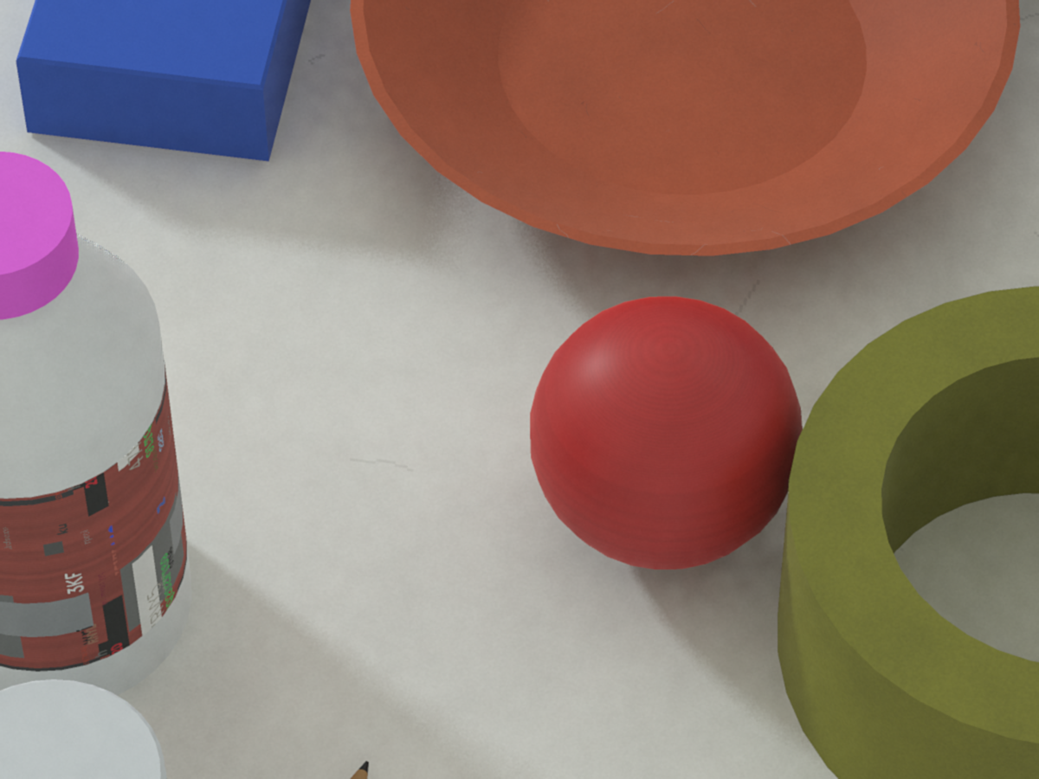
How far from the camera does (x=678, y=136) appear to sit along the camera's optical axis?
89.5 cm

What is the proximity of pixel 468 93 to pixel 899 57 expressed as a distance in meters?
0.100

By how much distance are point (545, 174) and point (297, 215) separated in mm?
57

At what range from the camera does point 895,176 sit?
2.844ft

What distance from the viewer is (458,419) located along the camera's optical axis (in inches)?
33.51

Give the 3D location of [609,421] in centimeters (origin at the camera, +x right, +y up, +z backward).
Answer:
(1.8, -0.7, -78.8)

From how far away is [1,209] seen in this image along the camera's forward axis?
0.723m

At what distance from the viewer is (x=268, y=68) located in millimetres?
879

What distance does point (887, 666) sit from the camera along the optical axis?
0.755m

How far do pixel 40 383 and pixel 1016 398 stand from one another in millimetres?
208

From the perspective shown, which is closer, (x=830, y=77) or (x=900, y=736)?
(x=900, y=736)

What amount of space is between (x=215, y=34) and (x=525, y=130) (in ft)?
0.242

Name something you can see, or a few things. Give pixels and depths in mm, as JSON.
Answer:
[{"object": "ball", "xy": [665, 432], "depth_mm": 785}]

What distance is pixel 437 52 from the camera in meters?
0.900

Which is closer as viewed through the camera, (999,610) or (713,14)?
(999,610)

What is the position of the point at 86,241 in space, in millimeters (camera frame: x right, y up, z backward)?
(-83, 28, -751)

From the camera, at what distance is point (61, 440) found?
737 mm

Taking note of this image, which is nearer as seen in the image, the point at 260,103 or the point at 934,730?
the point at 934,730
